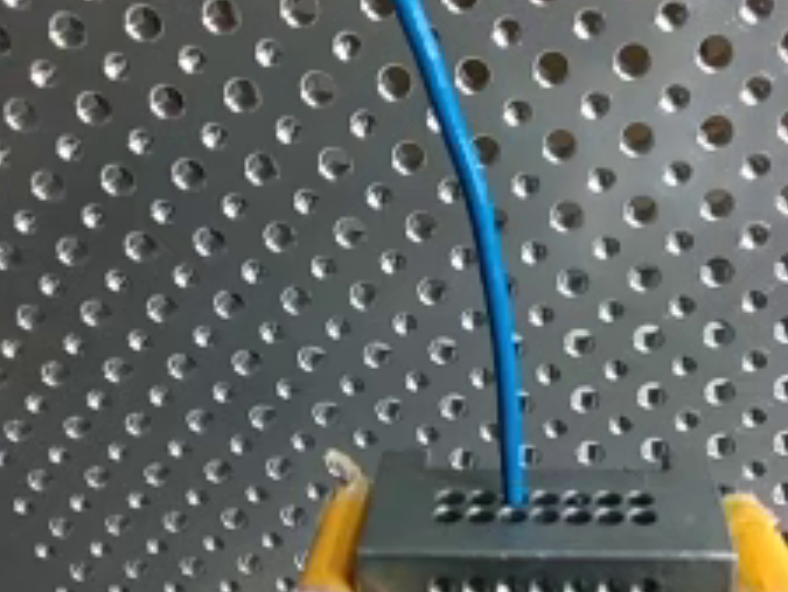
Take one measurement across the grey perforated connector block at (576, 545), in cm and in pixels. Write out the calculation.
Physical span ≈ 4.0 cm
Edge pixels: (366, 541), (726, 549)
Apparent span = √((726 - 366)² + (549 - 541)²) = 360 px
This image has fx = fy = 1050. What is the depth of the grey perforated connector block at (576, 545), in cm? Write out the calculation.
Distance from the camera = focal length × physical span / apparent span = 1050 × 4.0 / 360 = 11.7 cm
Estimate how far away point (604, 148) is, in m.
0.274
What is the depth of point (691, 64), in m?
0.261
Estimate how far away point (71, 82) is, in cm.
27.3
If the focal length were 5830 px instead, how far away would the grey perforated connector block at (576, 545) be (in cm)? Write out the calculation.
Distance from the camera = focal length × physical span / apparent span = 5830 × 4.0 / 360 = 64.8 cm
